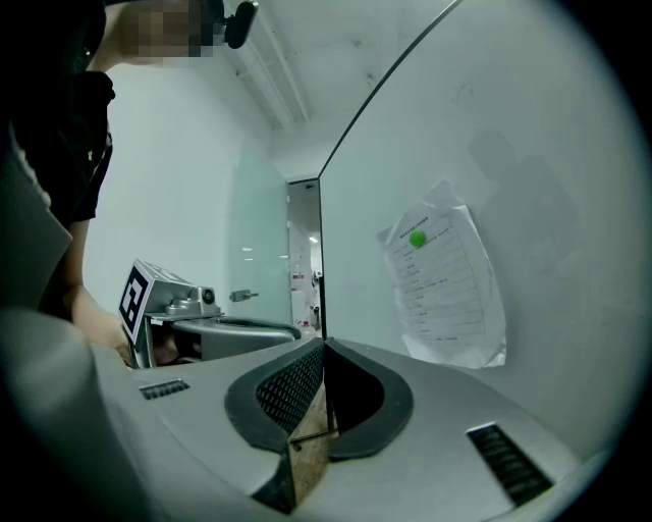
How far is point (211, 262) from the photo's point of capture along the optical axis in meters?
1.000

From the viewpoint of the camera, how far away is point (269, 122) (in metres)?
1.836

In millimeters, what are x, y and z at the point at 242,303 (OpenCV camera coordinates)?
(-617, 322, 1030)

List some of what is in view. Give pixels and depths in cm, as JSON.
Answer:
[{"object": "paper", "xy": [444, 285], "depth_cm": 21.9}]

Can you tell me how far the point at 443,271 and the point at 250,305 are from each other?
122.6cm

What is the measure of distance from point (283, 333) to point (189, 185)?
1.323 meters

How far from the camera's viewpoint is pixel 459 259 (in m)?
0.195

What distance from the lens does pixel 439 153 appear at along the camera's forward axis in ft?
0.678

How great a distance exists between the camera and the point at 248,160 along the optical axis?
3.886ft

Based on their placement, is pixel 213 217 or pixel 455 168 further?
pixel 213 217

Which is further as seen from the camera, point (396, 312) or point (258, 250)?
point (258, 250)

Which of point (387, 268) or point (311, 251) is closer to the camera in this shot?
point (387, 268)

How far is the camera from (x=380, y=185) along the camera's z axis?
0.366 metres

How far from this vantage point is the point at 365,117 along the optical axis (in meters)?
0.388

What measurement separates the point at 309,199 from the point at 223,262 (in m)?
1.531

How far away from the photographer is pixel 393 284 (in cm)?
33.3

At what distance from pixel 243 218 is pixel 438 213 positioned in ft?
4.195

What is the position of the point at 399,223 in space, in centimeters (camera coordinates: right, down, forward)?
(16.0, -7.8, 31.4)
